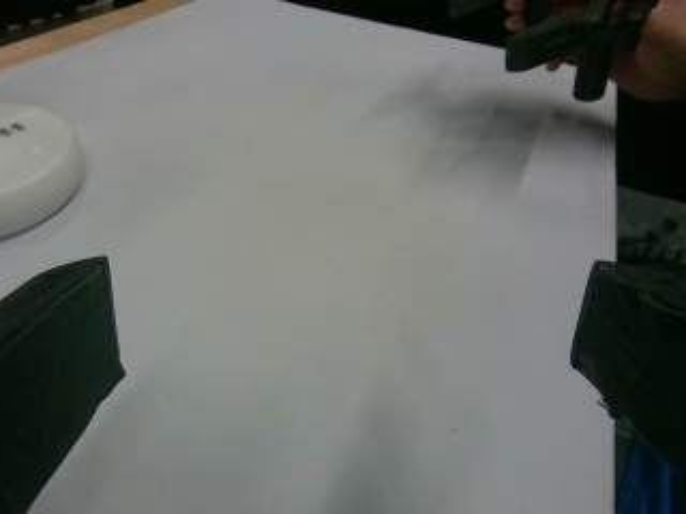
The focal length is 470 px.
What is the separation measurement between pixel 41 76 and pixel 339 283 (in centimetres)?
34.1

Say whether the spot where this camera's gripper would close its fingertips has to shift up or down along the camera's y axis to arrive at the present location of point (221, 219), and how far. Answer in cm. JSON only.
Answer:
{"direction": "up", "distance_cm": 3.0}

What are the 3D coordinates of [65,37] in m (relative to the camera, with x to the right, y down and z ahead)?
(-0.307, -0.243, 0.485)

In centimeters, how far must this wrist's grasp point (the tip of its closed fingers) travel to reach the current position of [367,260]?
15.4

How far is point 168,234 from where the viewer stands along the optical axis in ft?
0.854

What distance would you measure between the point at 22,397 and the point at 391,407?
0.161 m

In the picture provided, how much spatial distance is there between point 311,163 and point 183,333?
16.6 cm

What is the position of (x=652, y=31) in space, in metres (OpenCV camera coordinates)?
(0.221, -0.162, 0.353)

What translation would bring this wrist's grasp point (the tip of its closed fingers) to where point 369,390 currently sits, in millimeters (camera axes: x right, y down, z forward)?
(12, 51, 92)

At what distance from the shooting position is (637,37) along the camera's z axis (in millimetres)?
304

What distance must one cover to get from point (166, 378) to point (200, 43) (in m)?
0.400

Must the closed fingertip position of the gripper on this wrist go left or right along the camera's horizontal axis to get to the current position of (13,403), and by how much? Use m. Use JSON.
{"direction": "left", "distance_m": 0.044}

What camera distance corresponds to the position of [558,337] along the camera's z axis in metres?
0.244

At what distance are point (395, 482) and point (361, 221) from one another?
15.6 centimetres

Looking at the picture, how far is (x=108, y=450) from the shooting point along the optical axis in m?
0.169

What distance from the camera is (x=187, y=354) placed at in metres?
0.205

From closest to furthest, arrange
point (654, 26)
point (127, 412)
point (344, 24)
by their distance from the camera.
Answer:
point (127, 412), point (654, 26), point (344, 24)

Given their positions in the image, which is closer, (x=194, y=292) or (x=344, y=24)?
(x=194, y=292)

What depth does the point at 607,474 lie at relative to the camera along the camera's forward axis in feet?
0.635

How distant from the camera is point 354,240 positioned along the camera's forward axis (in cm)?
27.8

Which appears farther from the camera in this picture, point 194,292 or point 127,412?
point 194,292

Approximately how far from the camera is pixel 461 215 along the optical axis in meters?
0.309

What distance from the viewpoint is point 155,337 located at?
0.209 metres

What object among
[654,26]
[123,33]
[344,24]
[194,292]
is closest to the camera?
[194,292]

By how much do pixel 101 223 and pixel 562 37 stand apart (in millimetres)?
300

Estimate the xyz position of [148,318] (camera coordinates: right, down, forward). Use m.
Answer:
(-0.093, 0.029, 0.216)
